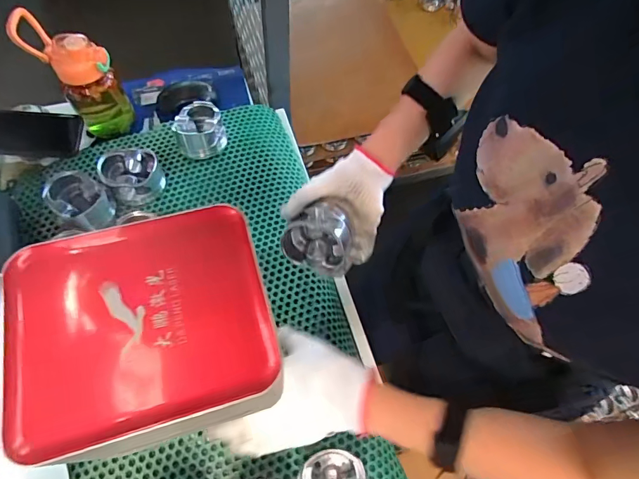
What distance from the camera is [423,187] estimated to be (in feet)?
2.224

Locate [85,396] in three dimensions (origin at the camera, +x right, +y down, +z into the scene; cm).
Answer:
(-9.8, 6.6, 17.0)

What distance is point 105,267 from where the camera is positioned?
19.7 centimetres

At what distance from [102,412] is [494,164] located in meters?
0.270

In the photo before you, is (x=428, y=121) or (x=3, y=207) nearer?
(x=428, y=121)

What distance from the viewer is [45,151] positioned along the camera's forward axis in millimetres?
664

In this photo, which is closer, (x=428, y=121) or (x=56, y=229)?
(x=428, y=121)

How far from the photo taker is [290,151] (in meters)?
0.741

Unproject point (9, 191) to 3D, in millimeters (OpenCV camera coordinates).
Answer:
(-493, -77, 642)

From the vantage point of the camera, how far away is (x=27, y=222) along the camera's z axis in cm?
62.5

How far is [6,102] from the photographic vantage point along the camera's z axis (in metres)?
1.691

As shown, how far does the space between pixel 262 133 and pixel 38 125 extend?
0.365 m

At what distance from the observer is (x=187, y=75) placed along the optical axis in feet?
2.667

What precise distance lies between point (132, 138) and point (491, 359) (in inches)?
26.03

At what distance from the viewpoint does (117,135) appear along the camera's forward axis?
28.46 inches

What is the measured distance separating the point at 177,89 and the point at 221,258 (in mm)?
651

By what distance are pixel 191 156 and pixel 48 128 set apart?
0.235 meters

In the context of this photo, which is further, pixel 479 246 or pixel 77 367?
pixel 479 246

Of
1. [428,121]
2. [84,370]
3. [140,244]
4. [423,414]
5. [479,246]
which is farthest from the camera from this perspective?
[428,121]

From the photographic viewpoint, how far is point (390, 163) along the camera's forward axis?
499mm

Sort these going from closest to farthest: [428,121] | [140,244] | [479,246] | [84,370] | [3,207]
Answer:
[84,370] < [140,244] < [479,246] < [428,121] < [3,207]

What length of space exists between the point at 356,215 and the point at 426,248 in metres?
0.100

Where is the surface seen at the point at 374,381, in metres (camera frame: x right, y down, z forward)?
(0.054, 0.138, 0.392)
